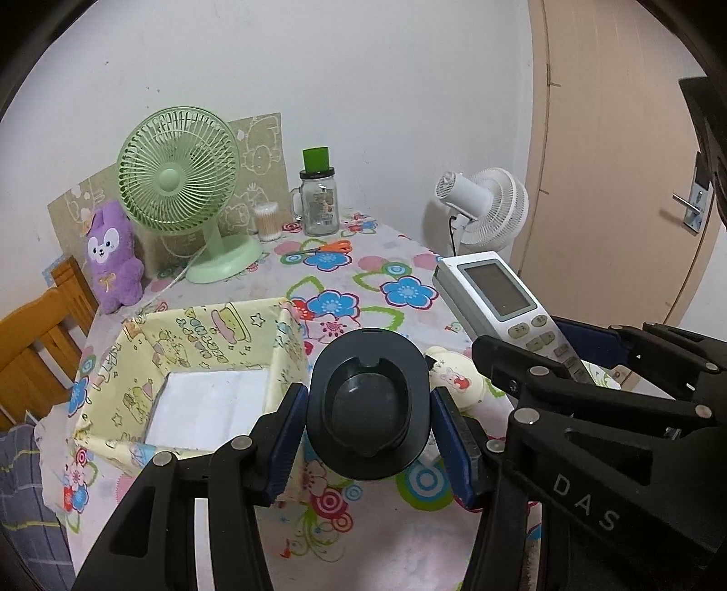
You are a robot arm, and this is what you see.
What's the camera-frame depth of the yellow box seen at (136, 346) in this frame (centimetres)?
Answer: 22.9 cm
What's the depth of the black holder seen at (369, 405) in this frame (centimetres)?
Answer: 10.7 cm
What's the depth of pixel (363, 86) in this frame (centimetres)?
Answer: 52.6 cm
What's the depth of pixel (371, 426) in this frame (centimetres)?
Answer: 10.1 cm
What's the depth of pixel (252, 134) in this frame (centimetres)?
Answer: 48.0 cm
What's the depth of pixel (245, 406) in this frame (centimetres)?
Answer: 25.6 cm
